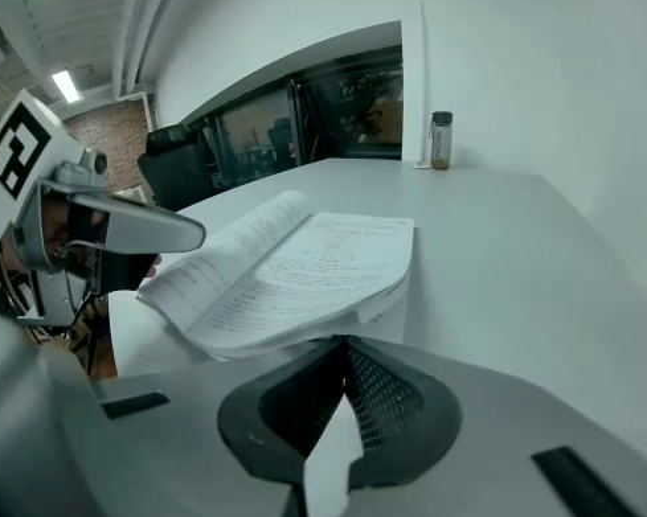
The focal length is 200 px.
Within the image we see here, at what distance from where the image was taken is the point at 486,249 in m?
0.21

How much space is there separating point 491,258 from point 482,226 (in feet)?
0.29

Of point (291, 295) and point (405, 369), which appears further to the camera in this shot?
point (291, 295)

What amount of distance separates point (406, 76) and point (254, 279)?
901 millimetres

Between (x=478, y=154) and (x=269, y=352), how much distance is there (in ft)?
2.93

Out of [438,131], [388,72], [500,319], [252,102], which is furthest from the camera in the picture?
[252,102]

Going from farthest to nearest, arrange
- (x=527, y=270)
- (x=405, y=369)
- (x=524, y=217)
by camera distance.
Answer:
(x=524, y=217)
(x=527, y=270)
(x=405, y=369)

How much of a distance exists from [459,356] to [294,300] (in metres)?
0.15

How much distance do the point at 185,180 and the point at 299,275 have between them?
1602mm

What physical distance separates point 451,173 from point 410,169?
14.2cm

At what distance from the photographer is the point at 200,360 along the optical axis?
6.23 inches

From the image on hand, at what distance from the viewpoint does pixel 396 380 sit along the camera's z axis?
6.8 cm

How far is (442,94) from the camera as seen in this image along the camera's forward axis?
53.2 cm

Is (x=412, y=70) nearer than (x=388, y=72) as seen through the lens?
Yes

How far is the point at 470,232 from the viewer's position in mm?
245

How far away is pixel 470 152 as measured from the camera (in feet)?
1.93

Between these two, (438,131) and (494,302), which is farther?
(438,131)

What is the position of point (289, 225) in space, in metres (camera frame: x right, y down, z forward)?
(-0.054, -0.051, 0.305)

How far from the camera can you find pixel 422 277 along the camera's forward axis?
0.20 meters

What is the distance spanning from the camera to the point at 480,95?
0.45m

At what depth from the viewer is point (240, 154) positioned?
7.184ft

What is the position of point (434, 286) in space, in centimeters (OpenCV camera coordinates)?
(11.0, 3.0, 18.2)

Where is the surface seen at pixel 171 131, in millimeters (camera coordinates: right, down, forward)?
(-1157, -901, 1136)
